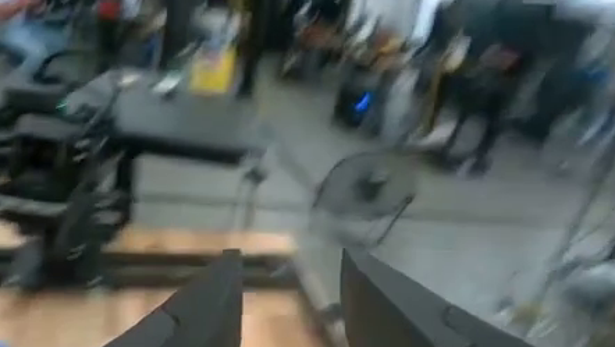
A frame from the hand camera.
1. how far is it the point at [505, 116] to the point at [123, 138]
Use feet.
17.0
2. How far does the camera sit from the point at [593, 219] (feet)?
13.0
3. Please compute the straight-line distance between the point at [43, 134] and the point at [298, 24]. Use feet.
18.7
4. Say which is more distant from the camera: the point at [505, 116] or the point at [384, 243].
point at [505, 116]
